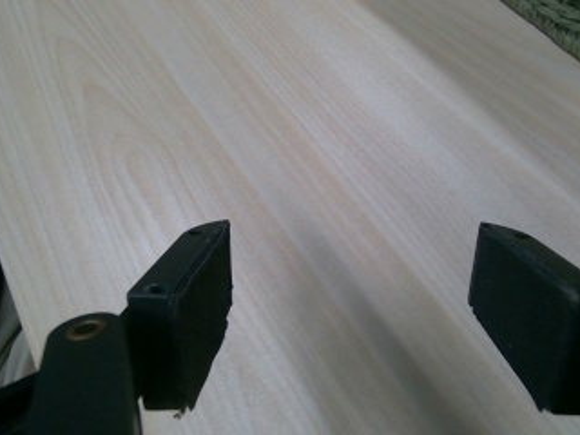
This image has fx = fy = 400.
Hey, which is nearer the camera, pixel (116, 129) or pixel (9, 357)?
Answer: Pixel (116, 129).
Hey, which is nearer the camera, pixel (292, 260) or pixel (281, 49)?
Answer: Pixel (292, 260).
Hey, which is nearer the camera, pixel (328, 42) or pixel (475, 80)?
Answer: Pixel (475, 80).
